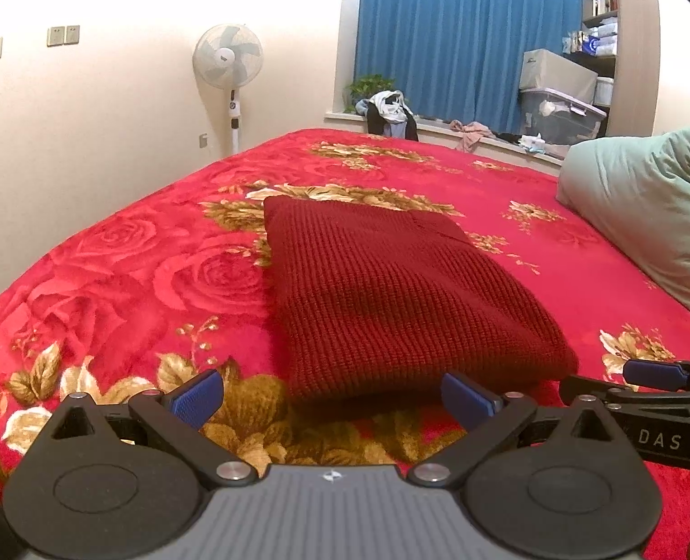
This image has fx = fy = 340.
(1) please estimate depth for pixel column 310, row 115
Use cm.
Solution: 199.4 cm
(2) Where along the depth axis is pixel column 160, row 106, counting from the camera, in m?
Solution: 1.468 m
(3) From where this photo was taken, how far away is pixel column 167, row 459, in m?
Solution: 0.056 m
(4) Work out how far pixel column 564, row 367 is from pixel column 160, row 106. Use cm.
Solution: 199.6 cm
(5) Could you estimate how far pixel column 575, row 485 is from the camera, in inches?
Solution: 1.8 in
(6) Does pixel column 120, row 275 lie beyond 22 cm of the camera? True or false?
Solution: true
